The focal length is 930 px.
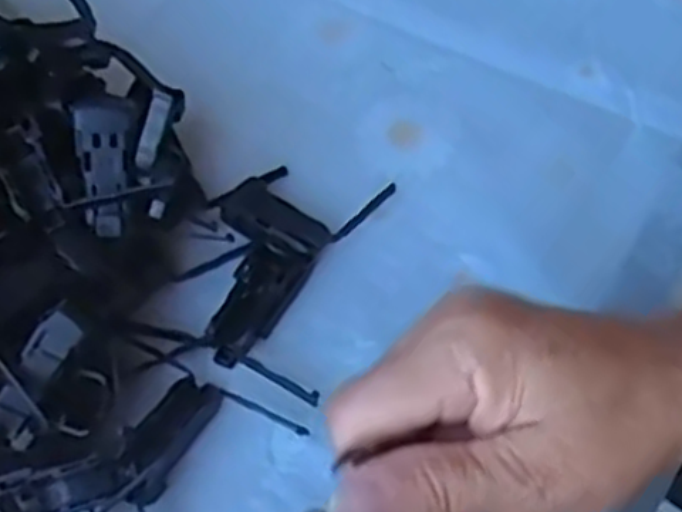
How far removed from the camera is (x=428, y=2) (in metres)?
0.462

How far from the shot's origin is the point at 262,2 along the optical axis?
0.471m

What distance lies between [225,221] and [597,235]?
0.153 metres

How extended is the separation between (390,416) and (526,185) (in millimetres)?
166

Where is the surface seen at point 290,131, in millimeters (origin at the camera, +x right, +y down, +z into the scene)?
(-21, -55, 421)

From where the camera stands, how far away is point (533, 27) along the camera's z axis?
44.4 centimetres

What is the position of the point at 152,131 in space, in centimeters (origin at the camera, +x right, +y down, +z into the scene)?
(-6.5, -4.4, 34.8)

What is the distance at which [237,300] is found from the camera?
1.205 feet

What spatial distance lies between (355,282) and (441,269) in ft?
0.113

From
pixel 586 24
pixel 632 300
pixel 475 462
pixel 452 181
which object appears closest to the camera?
pixel 475 462

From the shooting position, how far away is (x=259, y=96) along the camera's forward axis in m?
0.434

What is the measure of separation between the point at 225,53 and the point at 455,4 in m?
0.114

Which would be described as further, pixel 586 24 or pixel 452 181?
pixel 586 24

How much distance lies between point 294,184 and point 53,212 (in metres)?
0.101

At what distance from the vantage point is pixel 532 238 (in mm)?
377

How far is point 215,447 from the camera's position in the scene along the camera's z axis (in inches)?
13.71

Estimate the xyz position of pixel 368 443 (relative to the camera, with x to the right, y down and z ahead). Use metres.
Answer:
(0.008, 0.051, 0.257)

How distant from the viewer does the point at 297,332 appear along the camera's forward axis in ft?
1.206

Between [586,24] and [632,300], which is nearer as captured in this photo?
[632,300]

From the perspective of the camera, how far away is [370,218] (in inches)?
15.59

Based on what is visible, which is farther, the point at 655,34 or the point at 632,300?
the point at 655,34

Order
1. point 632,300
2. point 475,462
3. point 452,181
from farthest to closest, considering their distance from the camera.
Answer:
1. point 452,181
2. point 632,300
3. point 475,462

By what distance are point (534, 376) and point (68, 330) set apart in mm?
156
